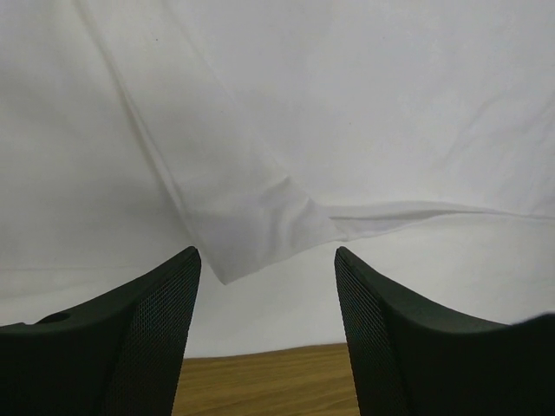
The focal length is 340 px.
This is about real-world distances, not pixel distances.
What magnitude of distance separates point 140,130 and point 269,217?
3.33 inches

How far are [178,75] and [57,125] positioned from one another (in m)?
0.06

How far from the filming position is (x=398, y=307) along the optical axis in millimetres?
81

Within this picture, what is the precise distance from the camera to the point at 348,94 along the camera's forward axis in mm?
198

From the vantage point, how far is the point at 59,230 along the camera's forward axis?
6.41 inches

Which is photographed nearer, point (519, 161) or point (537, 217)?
point (519, 161)

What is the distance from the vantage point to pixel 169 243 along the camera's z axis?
0.607 ft

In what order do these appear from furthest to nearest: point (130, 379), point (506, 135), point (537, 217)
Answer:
point (537, 217)
point (506, 135)
point (130, 379)

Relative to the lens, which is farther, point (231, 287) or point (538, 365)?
point (231, 287)

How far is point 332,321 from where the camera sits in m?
0.25

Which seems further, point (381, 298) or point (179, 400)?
point (179, 400)

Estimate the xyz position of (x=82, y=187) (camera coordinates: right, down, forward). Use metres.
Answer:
(-0.094, -0.012, 0.161)

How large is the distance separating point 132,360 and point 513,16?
299 millimetres

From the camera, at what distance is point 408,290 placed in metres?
0.10

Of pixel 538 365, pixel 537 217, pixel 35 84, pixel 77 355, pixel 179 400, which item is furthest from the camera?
pixel 537 217

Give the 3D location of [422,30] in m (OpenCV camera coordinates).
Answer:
(0.088, -0.112, 0.206)

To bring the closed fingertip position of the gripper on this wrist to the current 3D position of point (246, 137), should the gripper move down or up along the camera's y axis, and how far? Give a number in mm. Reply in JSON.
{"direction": "up", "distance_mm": 59}

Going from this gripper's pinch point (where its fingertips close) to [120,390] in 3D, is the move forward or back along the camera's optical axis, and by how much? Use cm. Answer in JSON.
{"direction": "back", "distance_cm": 7.3}

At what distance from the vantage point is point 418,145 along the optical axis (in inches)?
8.99

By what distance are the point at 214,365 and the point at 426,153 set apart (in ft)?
0.66

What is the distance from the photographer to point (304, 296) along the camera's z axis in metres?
0.23

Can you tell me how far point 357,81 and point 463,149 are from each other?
105 millimetres

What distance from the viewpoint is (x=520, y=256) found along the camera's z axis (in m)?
0.31

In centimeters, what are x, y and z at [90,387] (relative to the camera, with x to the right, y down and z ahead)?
(-3.7, 3.4, 6.5)

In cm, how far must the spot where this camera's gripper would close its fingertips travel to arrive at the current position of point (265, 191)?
5.7

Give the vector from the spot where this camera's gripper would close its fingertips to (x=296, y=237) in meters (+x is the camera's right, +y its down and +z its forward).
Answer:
(0.017, -0.003, 0.065)

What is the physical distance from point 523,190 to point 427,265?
11.1 cm
